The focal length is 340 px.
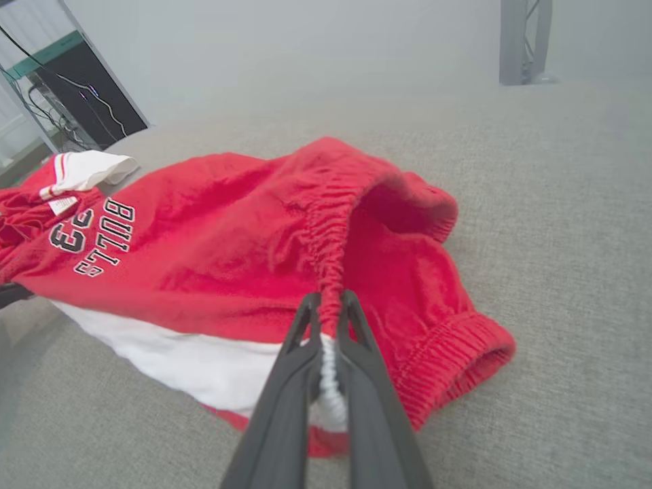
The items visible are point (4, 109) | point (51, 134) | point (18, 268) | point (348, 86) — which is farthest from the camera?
point (4, 109)

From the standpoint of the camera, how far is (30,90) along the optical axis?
124.6cm

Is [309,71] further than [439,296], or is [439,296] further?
[309,71]

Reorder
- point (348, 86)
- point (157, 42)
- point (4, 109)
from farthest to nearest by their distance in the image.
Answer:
point (4, 109) → point (157, 42) → point (348, 86)

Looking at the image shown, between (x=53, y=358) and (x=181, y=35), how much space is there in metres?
0.74

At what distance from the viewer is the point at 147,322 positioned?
6.47 inches

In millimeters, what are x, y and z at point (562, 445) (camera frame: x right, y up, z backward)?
(84, -72, -116)

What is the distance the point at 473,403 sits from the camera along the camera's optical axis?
133 mm

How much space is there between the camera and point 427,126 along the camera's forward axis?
294mm

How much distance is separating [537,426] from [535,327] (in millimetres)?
41

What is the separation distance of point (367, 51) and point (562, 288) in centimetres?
57.7

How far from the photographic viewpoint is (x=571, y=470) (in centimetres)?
11.1

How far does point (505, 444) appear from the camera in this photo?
0.12 meters

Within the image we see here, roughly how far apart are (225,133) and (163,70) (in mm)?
549

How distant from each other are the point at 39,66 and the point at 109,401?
1466 millimetres

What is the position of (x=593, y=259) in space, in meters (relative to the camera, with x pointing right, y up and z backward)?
(0.129, -0.007, -0.159)

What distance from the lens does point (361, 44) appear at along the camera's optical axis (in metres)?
0.59

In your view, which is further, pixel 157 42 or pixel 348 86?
pixel 157 42

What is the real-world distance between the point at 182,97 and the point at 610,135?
0.90m

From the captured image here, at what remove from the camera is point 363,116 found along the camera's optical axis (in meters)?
0.35

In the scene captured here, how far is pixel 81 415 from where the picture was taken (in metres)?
0.19

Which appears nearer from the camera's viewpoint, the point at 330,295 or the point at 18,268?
the point at 330,295

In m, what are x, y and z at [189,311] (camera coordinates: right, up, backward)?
(-0.062, -0.030, -0.151)
